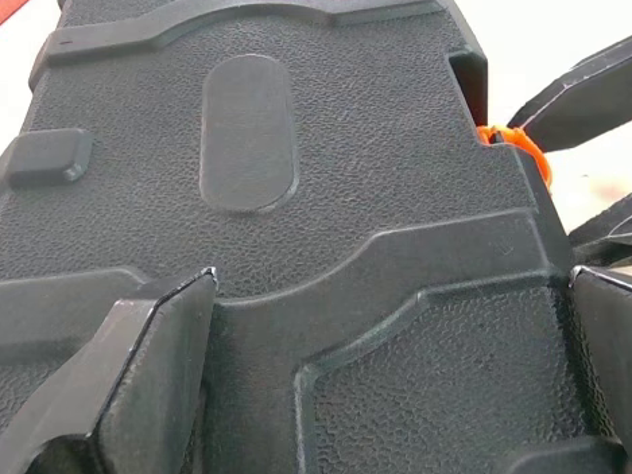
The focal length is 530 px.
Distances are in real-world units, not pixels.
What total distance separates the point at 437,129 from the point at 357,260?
42mm

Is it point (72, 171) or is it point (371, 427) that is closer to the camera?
point (371, 427)

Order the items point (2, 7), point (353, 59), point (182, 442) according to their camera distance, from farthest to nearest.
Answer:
point (2, 7) > point (353, 59) > point (182, 442)

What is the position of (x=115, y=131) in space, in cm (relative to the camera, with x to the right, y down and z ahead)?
(-5.3, -2.8, 14.6)

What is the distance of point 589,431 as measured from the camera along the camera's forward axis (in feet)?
0.28

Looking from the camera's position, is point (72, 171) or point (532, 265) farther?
point (72, 171)

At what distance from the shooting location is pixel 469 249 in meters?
0.11

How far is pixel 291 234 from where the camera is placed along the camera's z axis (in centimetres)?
11.7

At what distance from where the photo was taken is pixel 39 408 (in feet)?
0.21

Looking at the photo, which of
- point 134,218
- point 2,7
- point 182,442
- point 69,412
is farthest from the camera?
point 2,7

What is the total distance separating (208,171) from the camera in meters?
0.13

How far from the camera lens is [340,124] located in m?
0.14

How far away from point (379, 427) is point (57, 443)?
5.2 centimetres

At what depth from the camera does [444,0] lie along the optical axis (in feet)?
0.53

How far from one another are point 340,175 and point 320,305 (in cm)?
3.5

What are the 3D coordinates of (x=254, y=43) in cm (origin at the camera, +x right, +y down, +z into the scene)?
(-1.8, -5.7, 16.0)

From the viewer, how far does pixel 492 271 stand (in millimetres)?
103

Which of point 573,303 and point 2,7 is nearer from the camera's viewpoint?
point 573,303

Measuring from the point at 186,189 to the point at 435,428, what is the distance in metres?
0.08

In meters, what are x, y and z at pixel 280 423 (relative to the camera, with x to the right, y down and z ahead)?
(-0.006, 0.032, 0.091)

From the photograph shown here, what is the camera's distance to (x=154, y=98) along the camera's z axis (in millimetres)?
151

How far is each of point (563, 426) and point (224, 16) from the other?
14.8 cm

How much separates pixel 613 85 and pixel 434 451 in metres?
0.13
